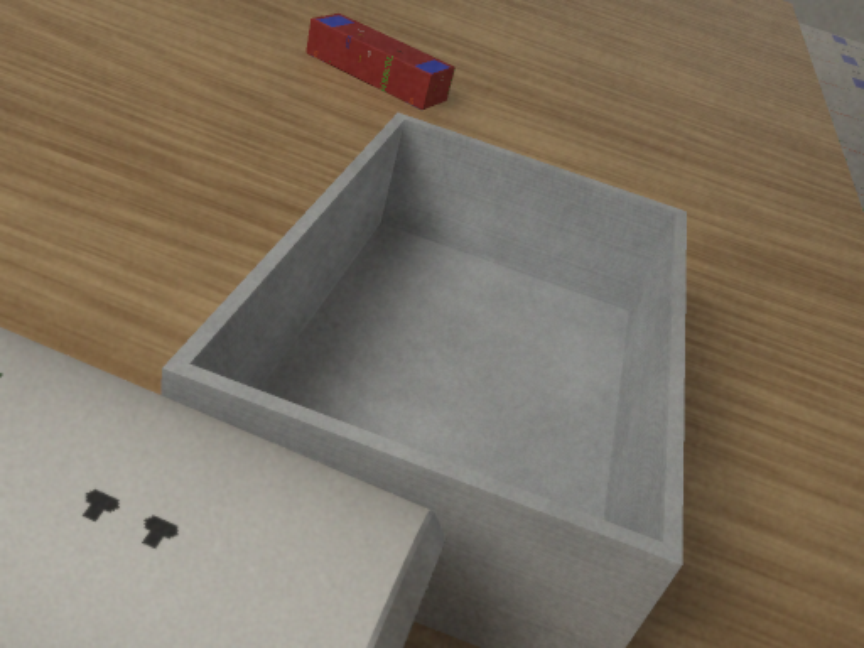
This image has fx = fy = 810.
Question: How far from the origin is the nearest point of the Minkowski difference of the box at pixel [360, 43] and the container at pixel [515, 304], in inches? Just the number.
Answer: 5.6

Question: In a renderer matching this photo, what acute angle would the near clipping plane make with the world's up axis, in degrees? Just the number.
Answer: 36

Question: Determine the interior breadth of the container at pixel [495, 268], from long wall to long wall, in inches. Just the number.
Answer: 4.5

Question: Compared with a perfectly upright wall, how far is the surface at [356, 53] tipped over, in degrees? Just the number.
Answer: 0

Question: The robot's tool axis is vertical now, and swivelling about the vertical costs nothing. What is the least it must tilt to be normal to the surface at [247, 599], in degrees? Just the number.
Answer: 22

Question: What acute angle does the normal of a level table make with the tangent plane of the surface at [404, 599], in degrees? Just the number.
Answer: 46

